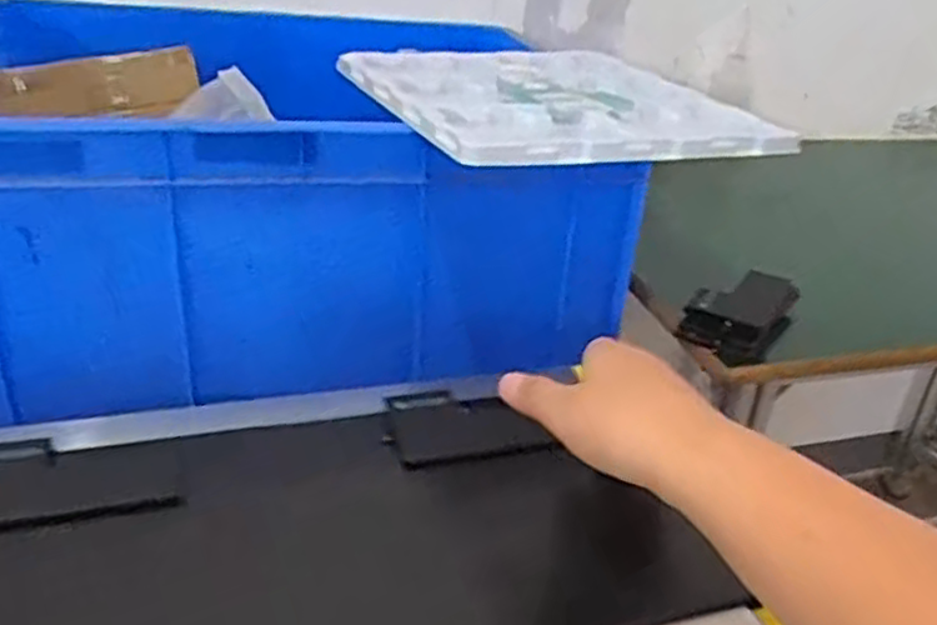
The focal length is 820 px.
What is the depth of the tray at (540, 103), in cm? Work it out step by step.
Edges: (339, 58), (799, 148)
True span ~ 40.3 cm
Span in the image = sqrt((799 - 339)**2 + (148 - 58)**2) = 469 px
Distance from the camera = focal length * true span / span in the image = 820 * 40.3 / 469 = 70.5 cm
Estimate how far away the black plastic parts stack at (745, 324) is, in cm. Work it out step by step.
Edges: (779, 276), (727, 366)
True span ~ 9.1 cm
Span in the image = sqrt((779 - 727)**2 + (366 - 276)**2) = 104 px
Distance from the camera = focal length * true span / span in the image = 820 * 9.1 / 104 = 71.8 cm
